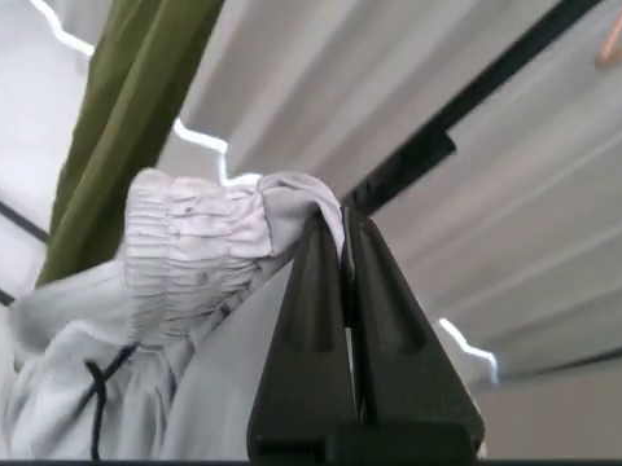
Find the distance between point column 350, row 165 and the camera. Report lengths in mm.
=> 1143
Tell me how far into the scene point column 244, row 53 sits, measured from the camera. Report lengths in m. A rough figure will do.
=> 1.03
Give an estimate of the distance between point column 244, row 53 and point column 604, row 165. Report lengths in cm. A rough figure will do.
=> 88
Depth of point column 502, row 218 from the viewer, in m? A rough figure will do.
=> 1.11
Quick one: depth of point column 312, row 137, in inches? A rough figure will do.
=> 44
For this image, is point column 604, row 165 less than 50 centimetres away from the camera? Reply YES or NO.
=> NO
